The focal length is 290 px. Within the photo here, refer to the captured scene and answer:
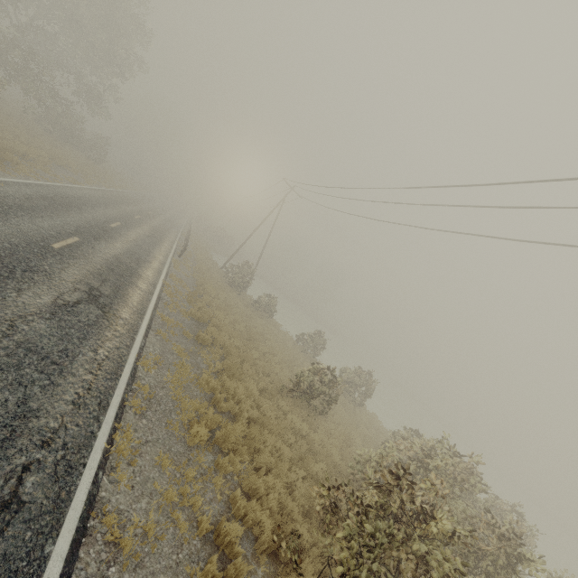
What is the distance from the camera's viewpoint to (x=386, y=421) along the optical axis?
87.2ft

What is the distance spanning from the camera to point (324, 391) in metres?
12.7

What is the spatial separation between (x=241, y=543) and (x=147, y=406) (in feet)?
11.3

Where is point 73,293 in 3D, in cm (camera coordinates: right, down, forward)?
(-611, 12, 820)

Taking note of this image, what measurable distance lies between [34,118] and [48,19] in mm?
11020

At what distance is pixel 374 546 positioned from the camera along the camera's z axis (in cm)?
464

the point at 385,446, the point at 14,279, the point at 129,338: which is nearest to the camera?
the point at 14,279

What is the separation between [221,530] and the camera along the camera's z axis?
513cm

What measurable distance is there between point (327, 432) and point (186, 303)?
9.12 metres

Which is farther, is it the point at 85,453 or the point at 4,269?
the point at 4,269

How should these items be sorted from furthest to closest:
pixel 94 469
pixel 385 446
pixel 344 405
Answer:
pixel 344 405
pixel 385 446
pixel 94 469

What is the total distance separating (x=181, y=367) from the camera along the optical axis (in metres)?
9.21

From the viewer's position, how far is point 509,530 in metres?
6.60

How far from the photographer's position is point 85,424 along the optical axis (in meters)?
5.12

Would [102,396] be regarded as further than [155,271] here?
No

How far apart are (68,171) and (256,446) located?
1002 inches

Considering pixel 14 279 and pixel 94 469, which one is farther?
pixel 14 279

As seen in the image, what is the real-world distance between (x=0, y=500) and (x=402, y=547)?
233 inches

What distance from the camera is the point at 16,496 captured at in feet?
11.9

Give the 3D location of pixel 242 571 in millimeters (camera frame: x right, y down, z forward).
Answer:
(-763, 4631, 4742)

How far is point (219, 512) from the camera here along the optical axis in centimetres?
572
